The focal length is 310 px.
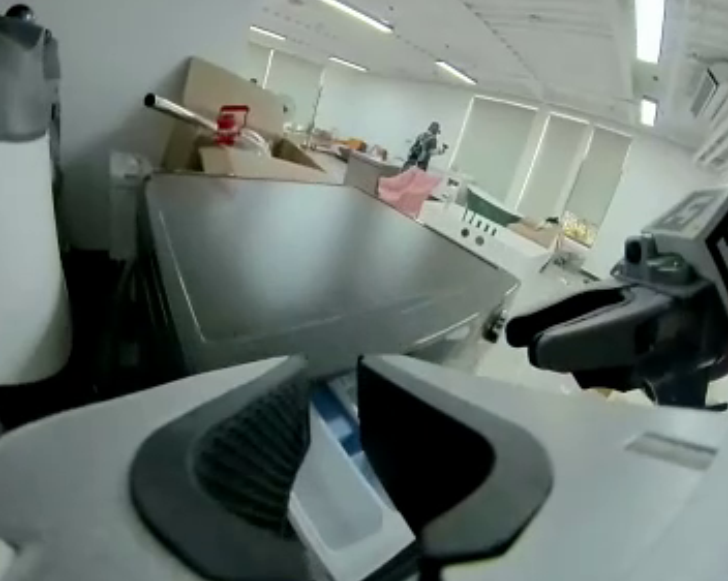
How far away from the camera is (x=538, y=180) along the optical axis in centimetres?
571.8

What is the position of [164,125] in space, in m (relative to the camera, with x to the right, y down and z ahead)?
(-0.974, -0.759, 1.181)

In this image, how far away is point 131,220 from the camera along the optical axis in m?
0.906

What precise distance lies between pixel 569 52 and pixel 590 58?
27.5 centimetres

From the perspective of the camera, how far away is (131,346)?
1.093 metres

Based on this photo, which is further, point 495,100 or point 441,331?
point 495,100

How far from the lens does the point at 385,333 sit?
0.344 meters

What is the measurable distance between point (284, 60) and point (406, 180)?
3.921 metres

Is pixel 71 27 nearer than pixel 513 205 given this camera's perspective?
Yes

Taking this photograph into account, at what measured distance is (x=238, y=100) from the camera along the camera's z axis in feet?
4.100

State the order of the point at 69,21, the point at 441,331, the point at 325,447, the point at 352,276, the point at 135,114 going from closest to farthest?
the point at 325,447
the point at 441,331
the point at 352,276
the point at 69,21
the point at 135,114

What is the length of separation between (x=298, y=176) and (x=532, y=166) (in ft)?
20.746

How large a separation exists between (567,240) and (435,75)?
4.259 meters

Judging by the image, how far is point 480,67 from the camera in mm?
4630

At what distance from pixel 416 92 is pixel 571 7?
445.3cm

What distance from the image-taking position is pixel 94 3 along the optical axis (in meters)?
0.616

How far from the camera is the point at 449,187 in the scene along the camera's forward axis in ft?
19.798

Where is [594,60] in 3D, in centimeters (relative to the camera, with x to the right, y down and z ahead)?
(299.1, -259.4, 273.1)

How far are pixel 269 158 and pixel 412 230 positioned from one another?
56.1 centimetres

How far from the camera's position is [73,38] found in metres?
0.657

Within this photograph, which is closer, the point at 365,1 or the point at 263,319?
the point at 263,319

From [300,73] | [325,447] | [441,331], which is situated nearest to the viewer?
[325,447]

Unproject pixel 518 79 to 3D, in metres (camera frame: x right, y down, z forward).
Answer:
(2.922, -3.610, 4.516)
